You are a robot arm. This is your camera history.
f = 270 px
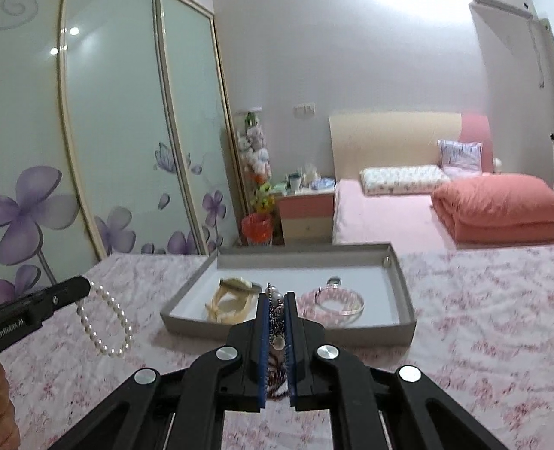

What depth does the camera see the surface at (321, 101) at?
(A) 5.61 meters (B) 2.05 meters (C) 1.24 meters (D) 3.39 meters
B
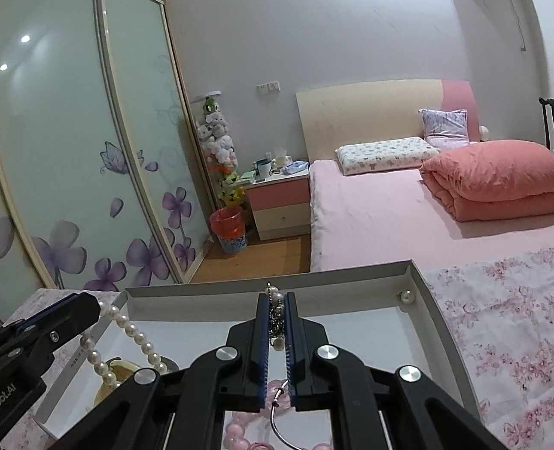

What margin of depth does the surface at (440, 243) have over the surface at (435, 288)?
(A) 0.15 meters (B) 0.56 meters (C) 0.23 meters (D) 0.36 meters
B
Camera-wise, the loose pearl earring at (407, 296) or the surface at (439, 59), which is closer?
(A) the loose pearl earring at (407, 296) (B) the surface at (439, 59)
A
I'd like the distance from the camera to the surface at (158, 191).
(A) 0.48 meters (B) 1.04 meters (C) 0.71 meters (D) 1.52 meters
D
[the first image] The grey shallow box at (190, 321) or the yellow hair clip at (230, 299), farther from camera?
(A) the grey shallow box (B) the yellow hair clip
B
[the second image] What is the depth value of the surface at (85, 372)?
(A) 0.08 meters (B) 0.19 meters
B
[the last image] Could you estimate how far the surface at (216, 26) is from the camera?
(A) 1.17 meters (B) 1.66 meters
B
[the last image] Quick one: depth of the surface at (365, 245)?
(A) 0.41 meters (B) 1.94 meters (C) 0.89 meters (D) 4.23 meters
C
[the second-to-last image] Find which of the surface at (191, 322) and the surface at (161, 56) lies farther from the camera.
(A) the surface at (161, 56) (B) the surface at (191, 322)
A
